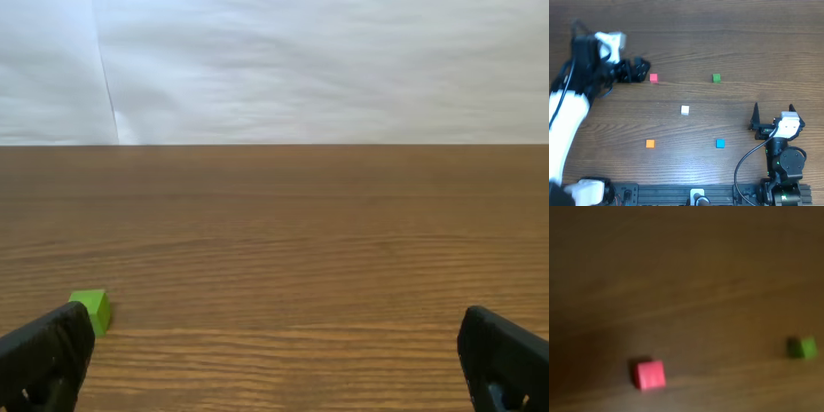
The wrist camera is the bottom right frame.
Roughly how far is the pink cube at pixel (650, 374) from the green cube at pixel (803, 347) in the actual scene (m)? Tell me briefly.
Roughly 0.224 m in a straight line.
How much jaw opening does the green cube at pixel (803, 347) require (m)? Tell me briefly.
The green cube at pixel (803, 347): about 0.043 m.
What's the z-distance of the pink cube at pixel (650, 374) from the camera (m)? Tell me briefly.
Somewhere near 0.249 m.
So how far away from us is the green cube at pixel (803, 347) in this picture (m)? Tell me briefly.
Depth: 0.345 m.
